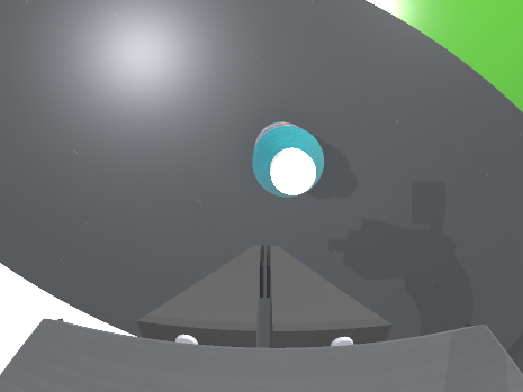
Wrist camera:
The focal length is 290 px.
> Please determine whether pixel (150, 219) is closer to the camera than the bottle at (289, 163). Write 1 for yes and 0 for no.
0
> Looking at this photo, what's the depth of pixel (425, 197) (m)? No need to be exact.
0.33
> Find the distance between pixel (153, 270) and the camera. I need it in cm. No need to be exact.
36
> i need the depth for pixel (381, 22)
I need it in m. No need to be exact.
0.27
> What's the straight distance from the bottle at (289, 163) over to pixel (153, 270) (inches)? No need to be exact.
10
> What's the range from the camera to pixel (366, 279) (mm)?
359
